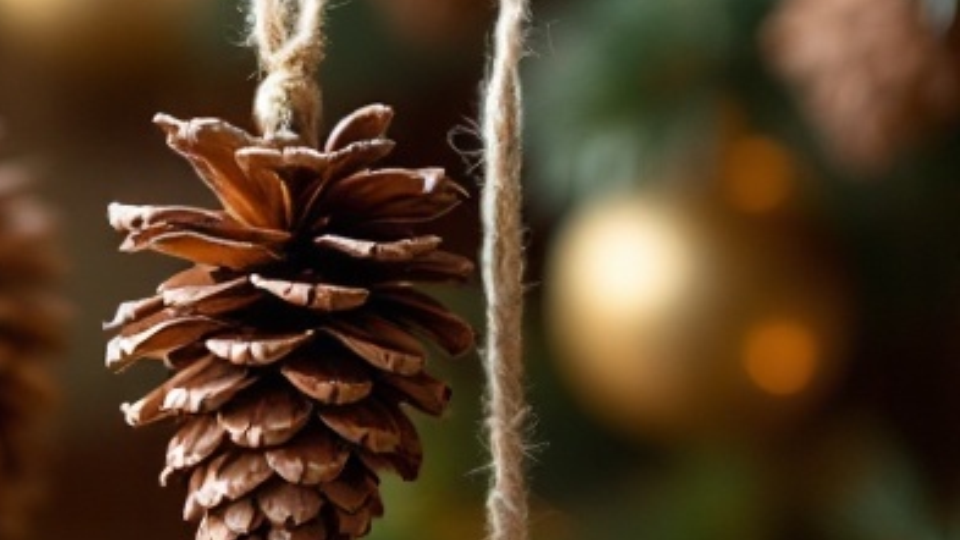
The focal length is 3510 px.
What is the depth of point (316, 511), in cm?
41.0
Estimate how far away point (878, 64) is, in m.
0.575
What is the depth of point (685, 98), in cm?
66.0
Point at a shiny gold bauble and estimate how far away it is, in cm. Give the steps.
Pixel: (697, 301)
Opposite edges: (550, 338), (839, 272)
Size in pixels = √((839 − 550)² + (338 − 272)²) = 296 px
Physical size ≈ 5.6 cm
Distance from the camera = focal length × physical size ÷ size in pixels = 3510 × 5.6 ÷ 296 = 66.4 cm
